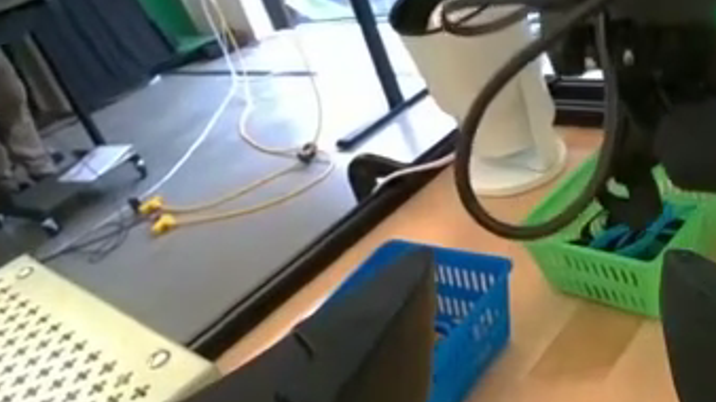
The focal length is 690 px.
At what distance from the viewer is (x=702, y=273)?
88 millimetres

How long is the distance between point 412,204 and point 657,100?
1.166ft

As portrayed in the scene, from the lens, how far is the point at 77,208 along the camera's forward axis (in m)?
3.590

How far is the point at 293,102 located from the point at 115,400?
362.6cm

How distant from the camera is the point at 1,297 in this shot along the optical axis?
41.7cm

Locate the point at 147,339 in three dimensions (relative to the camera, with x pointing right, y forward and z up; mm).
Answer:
(-88, 319, -59)

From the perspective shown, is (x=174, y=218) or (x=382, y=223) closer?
(x=382, y=223)

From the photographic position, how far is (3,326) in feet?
1.253

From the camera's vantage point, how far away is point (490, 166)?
0.642m

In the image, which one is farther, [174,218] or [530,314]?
[174,218]

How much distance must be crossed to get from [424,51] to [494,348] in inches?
9.66

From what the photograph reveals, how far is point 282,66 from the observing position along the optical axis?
4.528 meters

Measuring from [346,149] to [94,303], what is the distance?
2721 millimetres

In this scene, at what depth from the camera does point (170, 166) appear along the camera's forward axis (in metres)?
3.649

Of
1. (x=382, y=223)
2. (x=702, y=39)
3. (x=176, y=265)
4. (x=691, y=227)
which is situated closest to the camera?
(x=702, y=39)

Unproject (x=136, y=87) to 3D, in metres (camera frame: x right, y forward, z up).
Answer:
(-1.522, 5.123, 0.806)

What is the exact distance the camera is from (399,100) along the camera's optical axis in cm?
329.1

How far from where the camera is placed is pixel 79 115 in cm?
400.1

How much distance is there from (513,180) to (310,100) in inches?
128.26

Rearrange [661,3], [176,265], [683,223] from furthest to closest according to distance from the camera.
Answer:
[176,265] > [683,223] > [661,3]

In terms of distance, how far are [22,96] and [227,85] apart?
1217 mm

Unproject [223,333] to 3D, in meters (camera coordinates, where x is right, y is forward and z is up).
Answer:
(-0.102, 0.571, -0.103)

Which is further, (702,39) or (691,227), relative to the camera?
(691,227)
